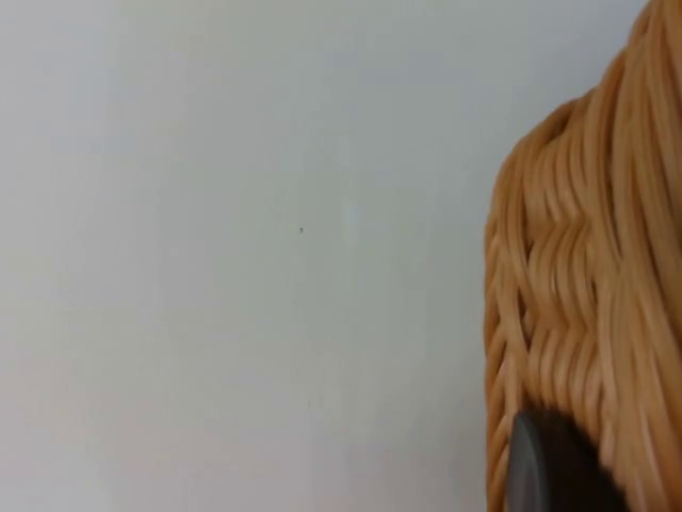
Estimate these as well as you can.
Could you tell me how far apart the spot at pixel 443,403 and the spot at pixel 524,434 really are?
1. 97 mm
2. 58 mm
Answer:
1
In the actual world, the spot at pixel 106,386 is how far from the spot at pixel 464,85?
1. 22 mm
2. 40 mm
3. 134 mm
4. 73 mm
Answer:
3
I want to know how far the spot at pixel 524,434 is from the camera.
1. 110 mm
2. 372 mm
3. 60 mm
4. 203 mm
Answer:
1
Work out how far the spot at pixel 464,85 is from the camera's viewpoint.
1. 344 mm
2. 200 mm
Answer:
2
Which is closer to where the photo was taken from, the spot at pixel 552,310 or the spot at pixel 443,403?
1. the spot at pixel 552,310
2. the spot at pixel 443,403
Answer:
1
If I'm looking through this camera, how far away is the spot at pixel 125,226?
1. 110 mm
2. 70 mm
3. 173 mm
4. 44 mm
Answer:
3
